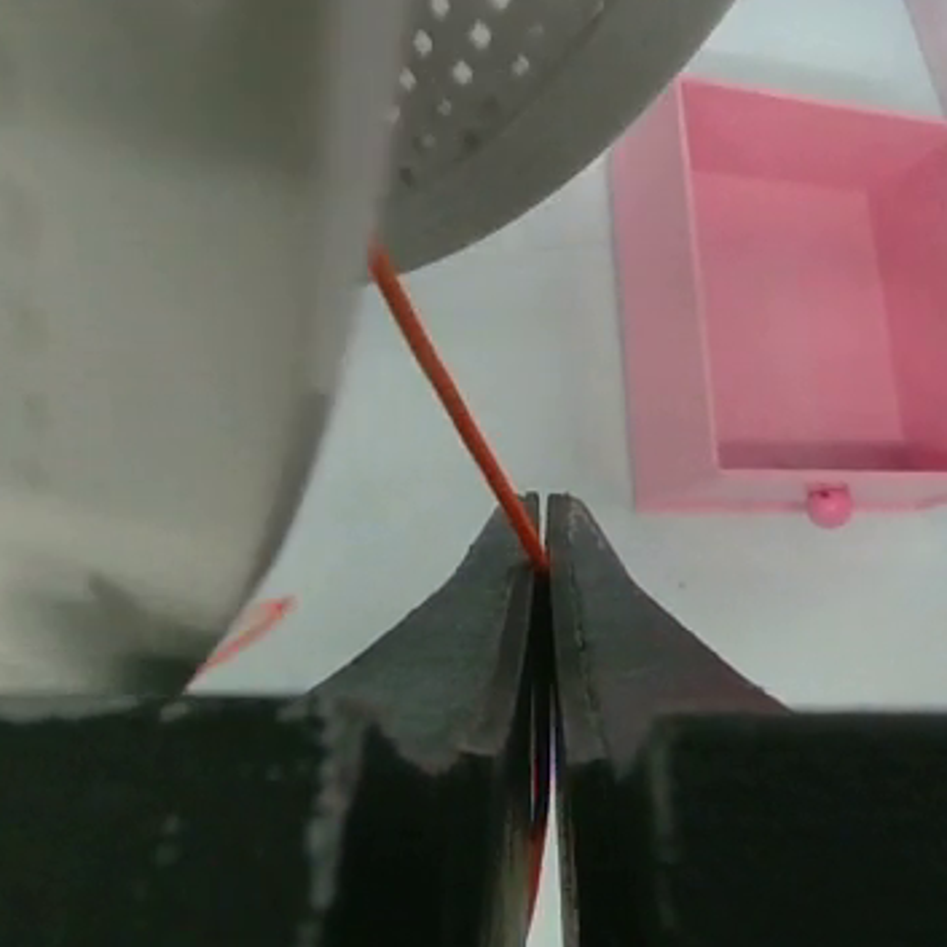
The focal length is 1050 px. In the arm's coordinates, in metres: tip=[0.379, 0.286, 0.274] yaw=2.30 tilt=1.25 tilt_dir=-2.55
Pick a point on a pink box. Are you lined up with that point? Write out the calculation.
Pink box: at (816, 368)
Going straight down, the gripper lands at: (282, 665)
Gap right in the image ~ 0.234 m
Gap up in the image ~ 0.141 m
Image right, in the arm's axes = (cos(yaw), sin(yaw)) = (cos(2.30), sin(2.30)) = (-0.666, 0.746)
Image up, in the arm's axes = (-sin(yaw), cos(yaw)) = (-0.746, -0.666)
Move = gap right * image right + gap up * image up = 0.234 * (-0.666, 0.746) + 0.141 * (-0.746, -0.666) = (-0.261, 0.081) m
Target = tip + move = (0.379, 0.286) + (-0.261, 0.081) = (0.118, 0.367) m
Length of the move = sqrt((-0.261)**2 + 0.081**2) = 0.273 m
Lined up (within 0.02 m)? 0.273 >= 0.02, so no
